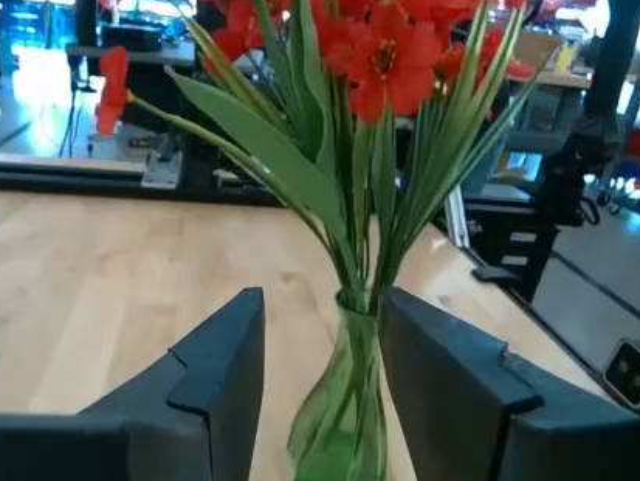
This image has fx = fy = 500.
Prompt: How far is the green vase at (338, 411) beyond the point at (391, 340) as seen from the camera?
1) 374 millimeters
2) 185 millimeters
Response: 2)

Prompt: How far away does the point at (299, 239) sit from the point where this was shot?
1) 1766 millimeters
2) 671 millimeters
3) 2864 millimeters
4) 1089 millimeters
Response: 2)

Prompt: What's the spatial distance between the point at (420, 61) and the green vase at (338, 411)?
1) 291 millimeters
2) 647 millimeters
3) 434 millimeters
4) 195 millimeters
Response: 4)

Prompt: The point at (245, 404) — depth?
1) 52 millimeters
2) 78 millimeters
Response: 2)

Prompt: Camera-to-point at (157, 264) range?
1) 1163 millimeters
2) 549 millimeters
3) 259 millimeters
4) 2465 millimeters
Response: 2)

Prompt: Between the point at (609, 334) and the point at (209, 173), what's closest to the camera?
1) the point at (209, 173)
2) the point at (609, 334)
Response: 1)

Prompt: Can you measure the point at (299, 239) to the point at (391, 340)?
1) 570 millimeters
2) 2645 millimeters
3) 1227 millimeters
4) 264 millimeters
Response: 1)

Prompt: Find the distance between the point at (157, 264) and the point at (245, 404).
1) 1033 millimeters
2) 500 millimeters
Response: 2)

